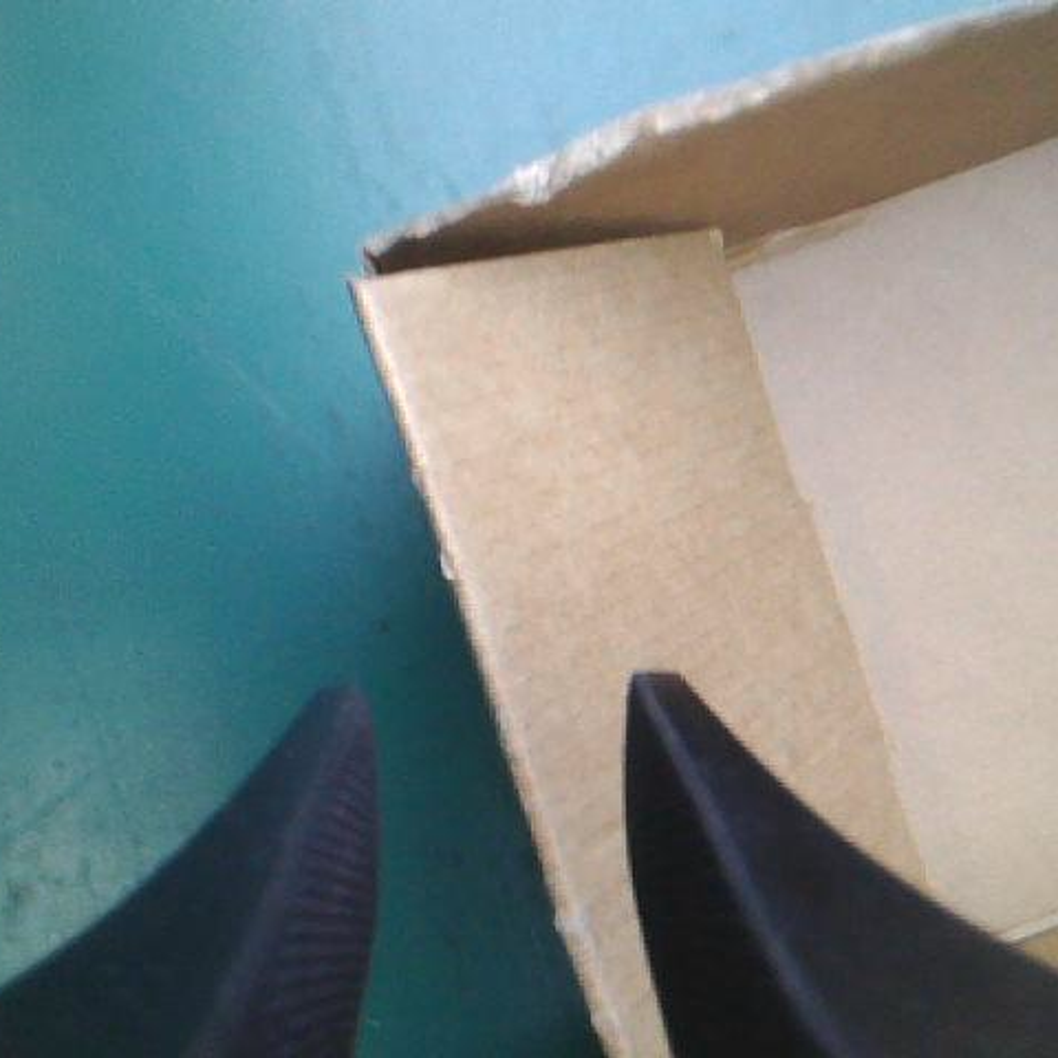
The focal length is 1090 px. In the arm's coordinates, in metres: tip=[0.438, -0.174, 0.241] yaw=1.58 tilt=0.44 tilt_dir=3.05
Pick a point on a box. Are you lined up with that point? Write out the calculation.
Box: at (796, 386)
Going straight down, the gripper lands at: (464, 644)
Gap right in the image ≈ 0.088 m
Gap up in the image ≈ 0.065 m
Image right, in the arm's axes = (cos(yaw), sin(yaw)) = (cos(1.58), sin(1.58)) = (-0.009, 1.000)
Image up, in the arm's axes = (-sin(yaw), cos(yaw)) = (-1.000, -0.009)
Move = gap right · image right + gap up · image up = 0.088 · (-0.009, 1.000) + 0.065 · (-1.000, -0.009) = (-0.066, 0.087) m
New position = tip + move = (0.438, -0.174) + (-0.066, 0.087) = (0.372, -0.087) m
Distance to move = √((-0.066)² + 0.087²) = 0.109 m
Lined up (within 0.02 m)? 0.109 ≥ 0.02, so no
